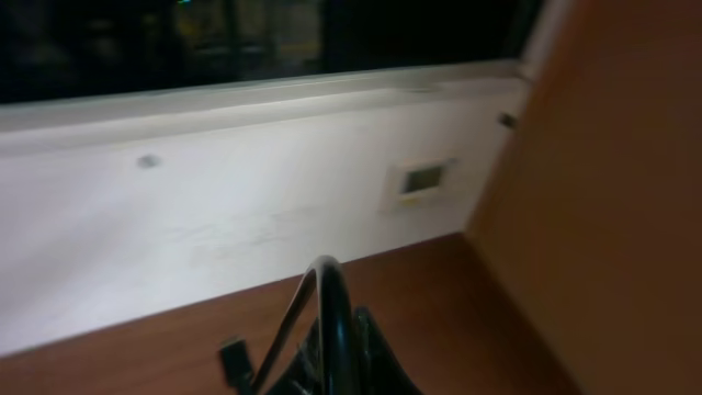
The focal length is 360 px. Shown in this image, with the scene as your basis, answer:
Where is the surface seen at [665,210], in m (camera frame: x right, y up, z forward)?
(0.407, -0.018, 0.453)

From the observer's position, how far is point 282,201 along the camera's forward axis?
55.2 centimetres

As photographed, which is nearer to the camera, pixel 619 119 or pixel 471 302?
pixel 619 119

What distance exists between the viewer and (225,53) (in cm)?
42.6

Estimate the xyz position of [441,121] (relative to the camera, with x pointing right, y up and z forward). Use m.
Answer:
(0.147, 0.118, 0.561)

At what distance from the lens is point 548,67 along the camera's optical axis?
0.57m

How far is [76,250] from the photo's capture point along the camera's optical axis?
47.1 centimetres

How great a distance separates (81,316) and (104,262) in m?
0.14

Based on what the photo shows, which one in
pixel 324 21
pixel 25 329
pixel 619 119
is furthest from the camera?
pixel 25 329

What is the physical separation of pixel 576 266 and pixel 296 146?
494mm

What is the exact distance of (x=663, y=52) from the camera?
16.81 inches

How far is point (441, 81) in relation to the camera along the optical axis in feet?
1.79

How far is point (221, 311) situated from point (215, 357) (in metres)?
0.08

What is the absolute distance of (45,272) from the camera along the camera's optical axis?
0.47 metres

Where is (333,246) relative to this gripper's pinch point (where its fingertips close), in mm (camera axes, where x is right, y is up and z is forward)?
(-27, -62, 591)

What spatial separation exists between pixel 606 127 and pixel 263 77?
482mm

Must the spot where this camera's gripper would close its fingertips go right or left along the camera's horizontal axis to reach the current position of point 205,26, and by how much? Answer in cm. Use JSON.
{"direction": "left", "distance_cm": 16.1}

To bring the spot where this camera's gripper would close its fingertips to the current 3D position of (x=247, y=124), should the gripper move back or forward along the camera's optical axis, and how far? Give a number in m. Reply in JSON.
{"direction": "forward", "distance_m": 0.345}

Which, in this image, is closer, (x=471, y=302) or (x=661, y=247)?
(x=661, y=247)

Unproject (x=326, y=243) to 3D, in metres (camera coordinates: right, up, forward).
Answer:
(-0.041, -0.088, 0.668)

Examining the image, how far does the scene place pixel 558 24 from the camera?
0.54 meters

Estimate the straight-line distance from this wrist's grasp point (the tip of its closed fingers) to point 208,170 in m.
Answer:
0.42

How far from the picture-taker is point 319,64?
18.88 inches

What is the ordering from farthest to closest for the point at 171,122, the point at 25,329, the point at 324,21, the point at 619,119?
the point at 25,329 → the point at 619,119 → the point at 324,21 → the point at 171,122

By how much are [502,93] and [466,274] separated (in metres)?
0.38

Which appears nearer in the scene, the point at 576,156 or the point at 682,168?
the point at 682,168

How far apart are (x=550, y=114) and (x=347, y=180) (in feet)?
1.15
